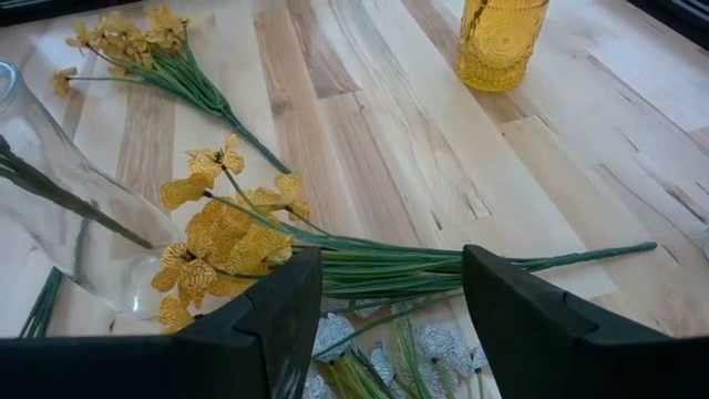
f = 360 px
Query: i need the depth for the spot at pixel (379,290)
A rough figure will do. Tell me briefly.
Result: 20 cm.
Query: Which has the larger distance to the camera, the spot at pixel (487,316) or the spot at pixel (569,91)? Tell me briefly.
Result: It's the spot at pixel (569,91).
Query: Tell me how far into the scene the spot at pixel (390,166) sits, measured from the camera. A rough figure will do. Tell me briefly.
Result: About 28 cm.
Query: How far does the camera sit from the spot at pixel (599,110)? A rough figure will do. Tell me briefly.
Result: The spot at pixel (599,110) sits about 31 cm away.
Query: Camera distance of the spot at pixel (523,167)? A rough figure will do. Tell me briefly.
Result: About 27 cm from the camera.
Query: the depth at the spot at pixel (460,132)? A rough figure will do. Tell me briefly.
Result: It's about 30 cm away.
